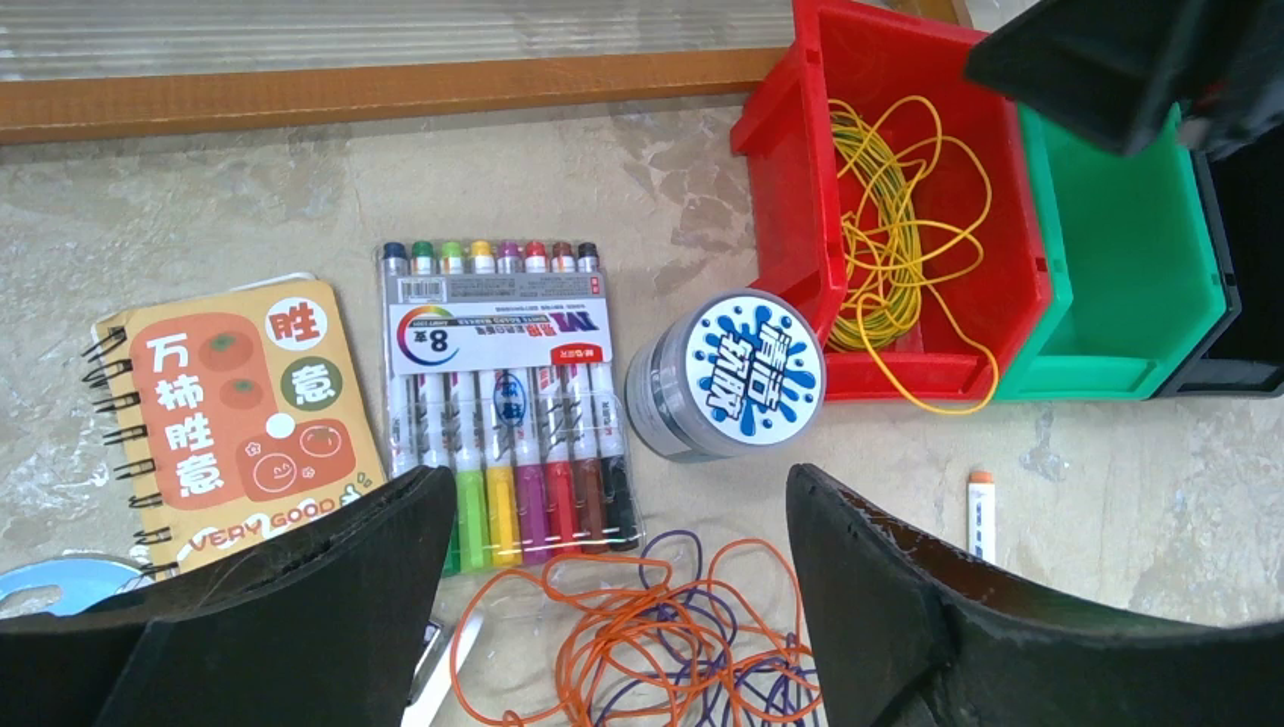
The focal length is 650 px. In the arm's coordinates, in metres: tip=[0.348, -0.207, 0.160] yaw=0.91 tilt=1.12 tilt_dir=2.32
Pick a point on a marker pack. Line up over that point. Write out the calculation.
Marker pack: at (506, 412)
Spot straight below the gripper: (531, 509)
Gap right in the picture ≈ -0.013 m
Gap up in the picture ≈ 0.039 m
Picture right, in the arm's axes = (cos(yaw), sin(yaw)) = (cos(0.91), sin(0.91)) = (0.614, 0.790)
Picture up, in the arm's axes = (-sin(yaw), cos(yaw)) = (-0.790, 0.614)
Move = gap right × picture right + gap up × picture up = -0.013 × (0.614, 0.790) + 0.039 × (-0.790, 0.614) = (-0.039, 0.014) m
New position = tip + move = (0.348, -0.207) + (-0.039, 0.014) = (0.309, -0.193) m
Distance to move = √((-0.039)² + 0.014²) = 0.041 m
Lined up before the move (within 0.02 m)? 0.041 ≥ 0.02, so no
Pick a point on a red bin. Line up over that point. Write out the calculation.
Red bin: at (871, 56)
Spot straight below the gripper: (531, 509)
Gap right in the picture ≈ 0.145 m
Gap up in the picture ≈ 0.217 m
Picture right, in the arm's axes = (cos(yaw), sin(yaw)) = (cos(0.91), sin(0.91)) = (0.614, 0.790)
Picture up, in the arm's axes = (-sin(yaw), cos(yaw)) = (-0.790, 0.614)
Move = gap right × picture right + gap up × picture up = 0.145 × (0.614, 0.790) + 0.217 × (-0.790, 0.614) = (-0.082, 0.248) m
New position = tip + move = (0.348, -0.207) + (-0.082, 0.248) = (0.266, 0.041) m
Distance to move = √((-0.082)² + 0.248²) = 0.261 m
Lined up before the move (within 0.02 m)? 0.261 ≥ 0.02, so no
